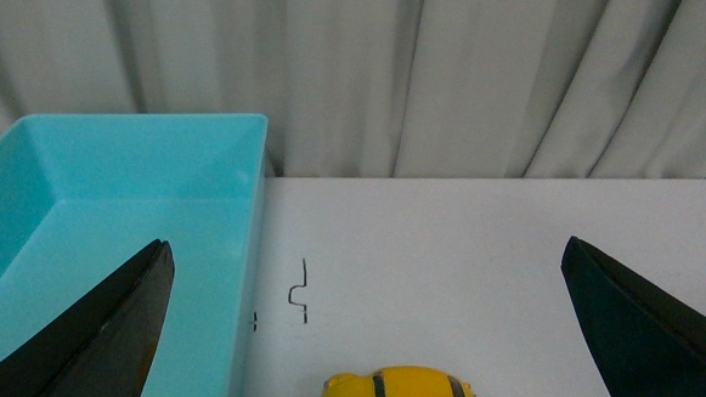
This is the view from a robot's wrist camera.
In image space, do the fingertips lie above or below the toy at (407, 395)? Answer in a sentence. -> The fingertips appear above the toy at (407, 395) in the 2D image.
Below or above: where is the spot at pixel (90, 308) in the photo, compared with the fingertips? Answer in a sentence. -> The spot at pixel (90, 308) appears below the fingertips in the photo.
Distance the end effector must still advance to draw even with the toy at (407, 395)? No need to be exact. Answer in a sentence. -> For the fingertips to be even with the toy at (407, 395), the arm must advance 102 millimetres.
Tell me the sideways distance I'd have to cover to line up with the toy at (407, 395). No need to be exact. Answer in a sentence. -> To line the gripper up with the toy at (407, 395), it needs to move 47 millimetres to the right.
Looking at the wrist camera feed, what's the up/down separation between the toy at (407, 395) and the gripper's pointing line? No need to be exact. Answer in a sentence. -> The up/down move of the end effector in its own frame that lines it up with the toy at (407, 395) is 215 millimetres down.
